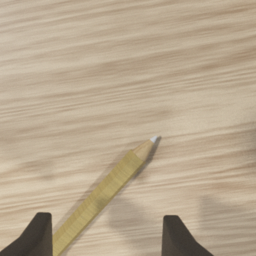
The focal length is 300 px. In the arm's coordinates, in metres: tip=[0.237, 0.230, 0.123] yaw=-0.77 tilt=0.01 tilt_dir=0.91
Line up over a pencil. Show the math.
Pencil: pixel (101, 196)
Spot straight below the gripper: (107, 198)
Gap right in the image ≈ -0.004 m
Gap up in the image ≈ 0.001 m
Image right, in the arm's axes = (cos(yaw), sin(yaw)) = (cos(-0.77), sin(-0.77)) = (0.718, -0.696)
Image up, in the arm's axes = (-sin(yaw), cos(yaw)) = (0.696, 0.718)
Move = gap right × image right + gap up × image up = -0.004 × (0.718, -0.696) + 0.001 × (0.696, 0.718) = (-0.002, 0.004) m
Target = tip + move = (0.237, 0.230) + (-0.002, 0.004) = (0.235, 0.234) m
Distance to move = √((-0.002)² + 0.004²) = 0.004 m
Lined up before the move (within 0.02 m)? 0.004 < 0.02, so yes
